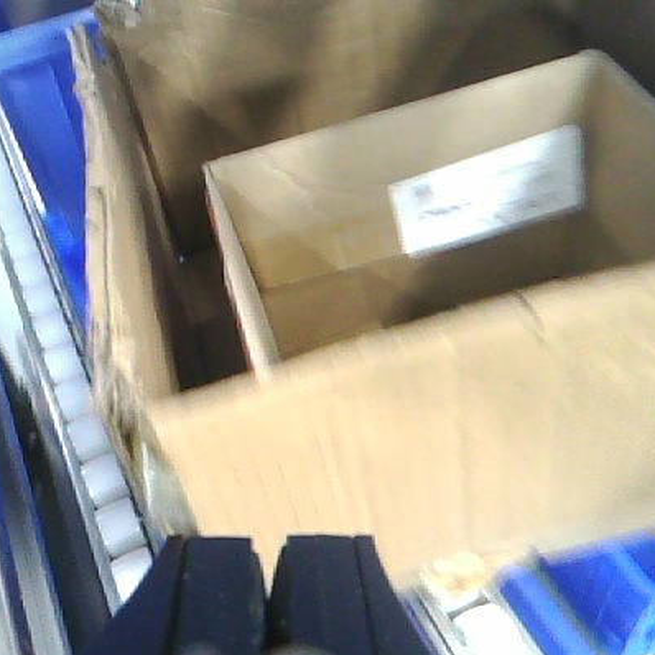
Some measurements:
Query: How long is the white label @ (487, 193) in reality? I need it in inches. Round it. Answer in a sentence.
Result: In real life, the white label @ (487, 193) is about 4in long.
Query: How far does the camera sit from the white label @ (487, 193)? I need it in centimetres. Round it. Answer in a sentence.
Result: In this image, the depth of the white label @ (487, 193) is roughly 43cm.
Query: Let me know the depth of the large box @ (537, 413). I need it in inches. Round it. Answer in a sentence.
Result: From the viewpoint of this photo, the large box @ (537, 413) is 11in away.
